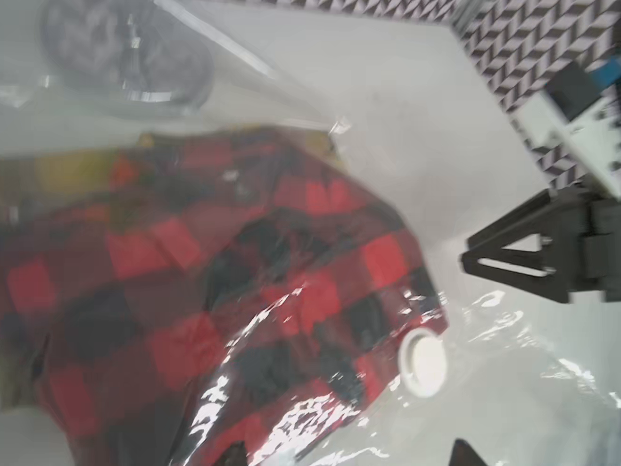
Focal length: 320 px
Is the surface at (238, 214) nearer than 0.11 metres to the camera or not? No
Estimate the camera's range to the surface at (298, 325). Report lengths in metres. Roughly 0.227 metres.
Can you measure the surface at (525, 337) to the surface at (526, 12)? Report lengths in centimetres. Best guess: 58.9 centimetres.
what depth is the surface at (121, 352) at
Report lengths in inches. Maybe 7.6 inches.
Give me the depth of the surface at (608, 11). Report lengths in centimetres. Close to 53.2 centimetres.
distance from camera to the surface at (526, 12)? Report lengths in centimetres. Depth: 63.0 centimetres.
